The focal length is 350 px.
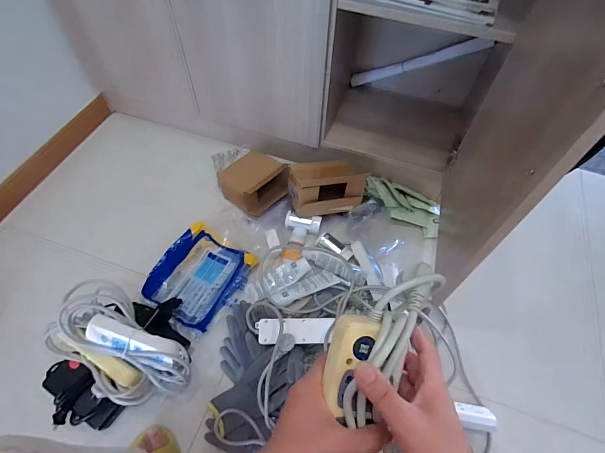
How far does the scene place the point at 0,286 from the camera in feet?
3.010

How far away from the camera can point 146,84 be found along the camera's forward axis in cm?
110.7

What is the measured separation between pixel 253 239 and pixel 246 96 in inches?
15.55

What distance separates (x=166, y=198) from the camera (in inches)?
46.47

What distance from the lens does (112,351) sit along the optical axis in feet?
2.168

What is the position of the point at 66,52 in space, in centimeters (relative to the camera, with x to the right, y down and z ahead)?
(-74.2, -54.6, 110.3)

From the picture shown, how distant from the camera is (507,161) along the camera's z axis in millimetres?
536

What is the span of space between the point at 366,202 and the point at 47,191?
969 millimetres

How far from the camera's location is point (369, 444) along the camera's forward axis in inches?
11.63

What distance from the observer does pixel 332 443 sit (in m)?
0.298

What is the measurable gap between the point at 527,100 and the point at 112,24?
100.8 cm

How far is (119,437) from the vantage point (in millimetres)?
744

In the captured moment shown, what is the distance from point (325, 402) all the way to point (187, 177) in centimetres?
101.2

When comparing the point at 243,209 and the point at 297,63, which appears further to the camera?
the point at 243,209

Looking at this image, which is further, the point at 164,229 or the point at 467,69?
the point at 164,229

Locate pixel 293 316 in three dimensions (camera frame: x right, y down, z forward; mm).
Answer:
(-22, 214, 831)

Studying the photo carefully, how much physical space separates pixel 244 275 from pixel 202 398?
28.7 cm

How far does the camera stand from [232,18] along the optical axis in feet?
2.625

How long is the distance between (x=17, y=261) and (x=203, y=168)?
0.578 metres

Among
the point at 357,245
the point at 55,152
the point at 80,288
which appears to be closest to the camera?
the point at 80,288

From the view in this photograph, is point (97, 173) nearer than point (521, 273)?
No

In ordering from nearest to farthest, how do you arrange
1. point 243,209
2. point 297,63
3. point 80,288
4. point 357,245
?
point 80,288
point 297,63
point 357,245
point 243,209

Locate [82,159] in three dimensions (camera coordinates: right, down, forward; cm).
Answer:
(-71.7, -21.9, 114.4)
